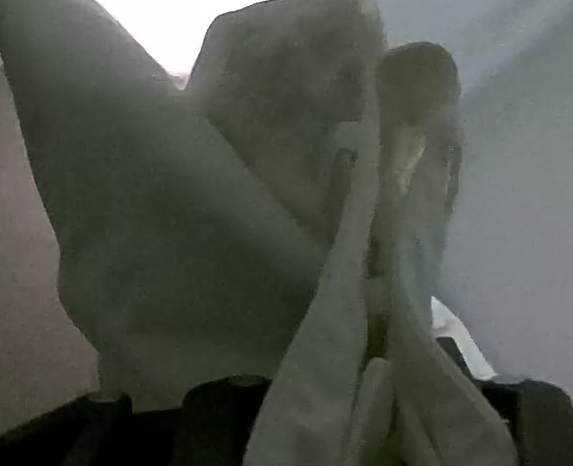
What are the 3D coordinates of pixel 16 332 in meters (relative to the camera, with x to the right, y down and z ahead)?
(-0.168, 0.063, 0.367)

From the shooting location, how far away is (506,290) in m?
0.913

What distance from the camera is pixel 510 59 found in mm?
931

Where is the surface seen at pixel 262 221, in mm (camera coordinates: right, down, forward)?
(-5, -2, 129)

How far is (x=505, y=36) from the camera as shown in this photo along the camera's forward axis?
901mm

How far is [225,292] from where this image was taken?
5.11 inches

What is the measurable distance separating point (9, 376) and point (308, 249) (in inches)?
11.17

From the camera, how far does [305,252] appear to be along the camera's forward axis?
0.125 m

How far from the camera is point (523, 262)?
903 millimetres

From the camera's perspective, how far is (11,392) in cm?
33.1

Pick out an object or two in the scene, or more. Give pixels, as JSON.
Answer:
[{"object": "white garment", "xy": [164, 220]}]

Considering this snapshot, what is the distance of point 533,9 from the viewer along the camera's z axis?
2.901ft

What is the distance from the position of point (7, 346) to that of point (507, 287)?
747 millimetres
